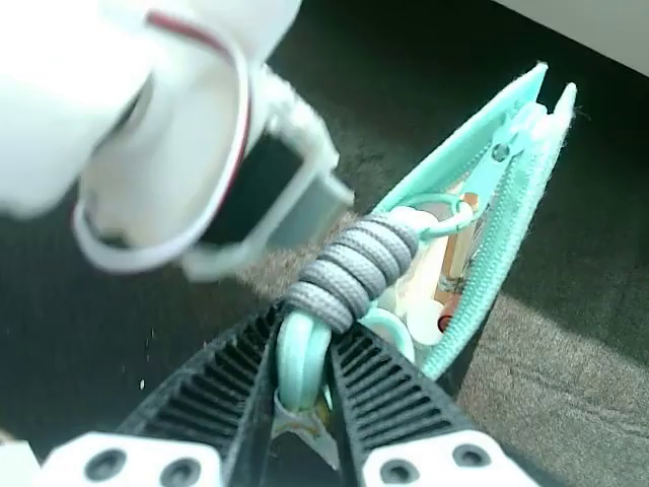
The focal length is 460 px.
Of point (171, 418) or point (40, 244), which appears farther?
point (40, 244)

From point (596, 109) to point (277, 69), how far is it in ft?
0.945

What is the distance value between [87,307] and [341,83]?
0.921 feet

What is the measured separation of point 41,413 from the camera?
305 mm

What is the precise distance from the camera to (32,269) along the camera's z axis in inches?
13.45

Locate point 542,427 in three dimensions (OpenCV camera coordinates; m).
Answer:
(0.138, 0.124, 0.311)

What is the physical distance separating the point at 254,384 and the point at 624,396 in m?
0.314

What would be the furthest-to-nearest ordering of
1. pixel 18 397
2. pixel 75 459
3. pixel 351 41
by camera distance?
pixel 351 41 > pixel 18 397 > pixel 75 459

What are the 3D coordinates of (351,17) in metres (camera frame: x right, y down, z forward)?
(0.014, -0.223, 0.452)

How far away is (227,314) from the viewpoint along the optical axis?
1.089 feet

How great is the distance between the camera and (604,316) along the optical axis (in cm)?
33.6

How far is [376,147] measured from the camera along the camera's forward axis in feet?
1.285

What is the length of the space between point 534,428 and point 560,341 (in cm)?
6.4

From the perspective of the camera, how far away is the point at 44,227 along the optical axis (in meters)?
0.356

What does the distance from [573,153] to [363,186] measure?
181 mm

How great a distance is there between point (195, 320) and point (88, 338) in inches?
2.93

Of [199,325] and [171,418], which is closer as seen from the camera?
[171,418]

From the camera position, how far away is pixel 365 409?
3.54 inches

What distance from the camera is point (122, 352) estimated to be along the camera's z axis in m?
0.321

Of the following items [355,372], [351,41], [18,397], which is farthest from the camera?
[351,41]

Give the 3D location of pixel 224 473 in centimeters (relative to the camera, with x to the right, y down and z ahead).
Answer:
(-1.9, 3.8, 7.6)

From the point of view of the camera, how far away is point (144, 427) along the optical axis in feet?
0.268

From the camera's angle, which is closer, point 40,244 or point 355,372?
point 355,372
